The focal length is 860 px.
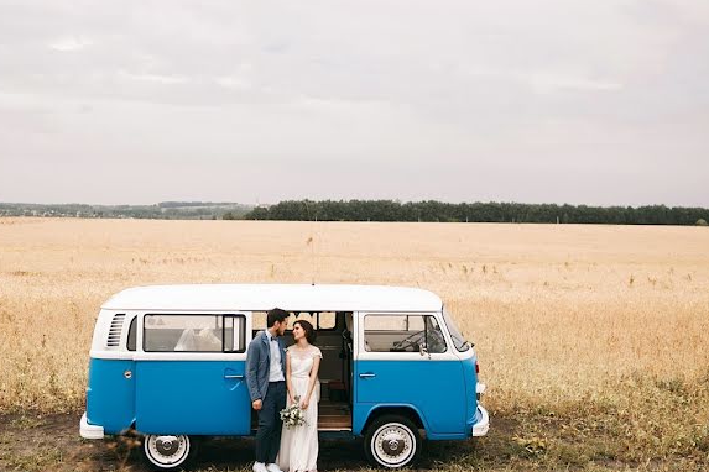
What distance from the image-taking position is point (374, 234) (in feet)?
211

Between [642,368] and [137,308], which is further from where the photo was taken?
[642,368]

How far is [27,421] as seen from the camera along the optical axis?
1228 centimetres

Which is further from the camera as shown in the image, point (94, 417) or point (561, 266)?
point (561, 266)

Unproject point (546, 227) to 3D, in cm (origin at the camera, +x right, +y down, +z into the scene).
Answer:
(1710, -72, 7900)

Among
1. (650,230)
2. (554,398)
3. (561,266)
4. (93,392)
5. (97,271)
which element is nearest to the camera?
(93,392)

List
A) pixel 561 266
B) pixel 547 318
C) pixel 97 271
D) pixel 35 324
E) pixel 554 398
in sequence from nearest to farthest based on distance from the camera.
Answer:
pixel 554 398
pixel 35 324
pixel 547 318
pixel 97 271
pixel 561 266

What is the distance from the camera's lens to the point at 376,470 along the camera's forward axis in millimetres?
10532

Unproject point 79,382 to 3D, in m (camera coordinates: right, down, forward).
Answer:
(-4.59, 2.46, 14.11)

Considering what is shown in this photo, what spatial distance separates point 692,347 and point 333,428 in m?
10.5

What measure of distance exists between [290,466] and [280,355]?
133cm

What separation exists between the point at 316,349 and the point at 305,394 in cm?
55

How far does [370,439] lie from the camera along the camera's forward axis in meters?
10.6

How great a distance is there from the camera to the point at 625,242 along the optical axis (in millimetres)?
62838

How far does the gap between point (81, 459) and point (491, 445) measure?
5.43 meters

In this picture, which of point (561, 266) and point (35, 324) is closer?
point (35, 324)

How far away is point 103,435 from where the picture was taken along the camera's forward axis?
398 inches

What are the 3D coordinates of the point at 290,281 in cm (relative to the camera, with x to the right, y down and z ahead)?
(-233, 163, 3099)

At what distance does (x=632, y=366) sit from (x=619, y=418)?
3317mm

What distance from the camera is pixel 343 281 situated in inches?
1226

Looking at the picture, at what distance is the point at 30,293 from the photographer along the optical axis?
24.7 meters

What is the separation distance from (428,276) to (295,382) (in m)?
23.6

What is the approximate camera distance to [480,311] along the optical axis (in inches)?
899
